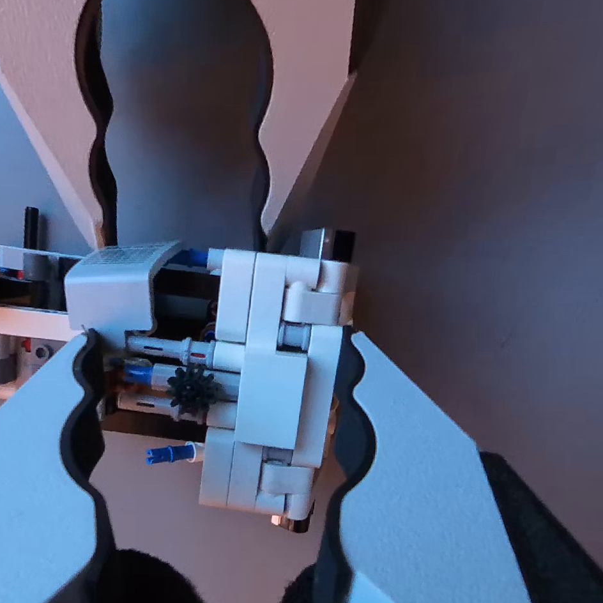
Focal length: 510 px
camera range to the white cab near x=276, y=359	13.1 cm
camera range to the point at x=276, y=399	13.0 cm
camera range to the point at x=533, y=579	7.0 cm
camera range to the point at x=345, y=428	10.9 cm
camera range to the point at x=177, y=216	19.1 cm
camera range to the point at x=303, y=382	13.0 cm
